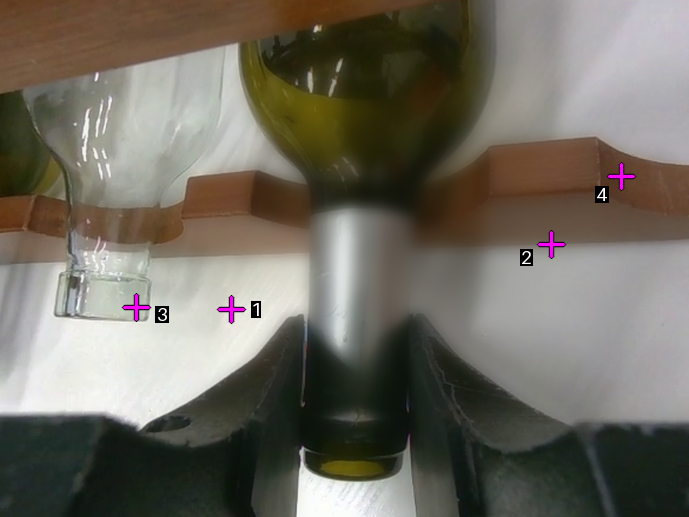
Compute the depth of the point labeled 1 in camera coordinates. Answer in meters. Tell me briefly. It's 0.197 m away.
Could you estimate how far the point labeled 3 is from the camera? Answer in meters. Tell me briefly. It's about 0.177 m away.
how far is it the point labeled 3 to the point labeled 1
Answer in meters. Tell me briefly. 0.035 m
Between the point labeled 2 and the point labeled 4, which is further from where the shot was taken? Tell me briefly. My answer is the point labeled 2.
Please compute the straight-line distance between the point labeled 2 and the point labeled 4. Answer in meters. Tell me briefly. Straight line: 0.038 m.
